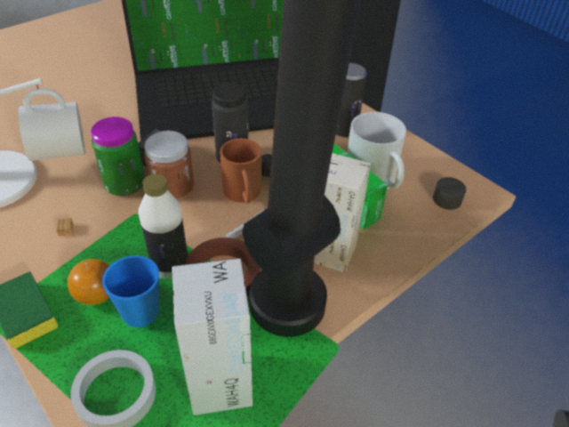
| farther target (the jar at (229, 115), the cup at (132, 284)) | jar |
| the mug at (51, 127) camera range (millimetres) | 856 |
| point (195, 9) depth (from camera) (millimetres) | 1123 |
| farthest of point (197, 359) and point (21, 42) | point (21, 42) |
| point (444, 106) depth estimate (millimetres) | 2736 |
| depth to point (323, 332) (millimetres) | 739 |
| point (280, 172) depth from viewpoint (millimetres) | 555 |
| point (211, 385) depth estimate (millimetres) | 608 |
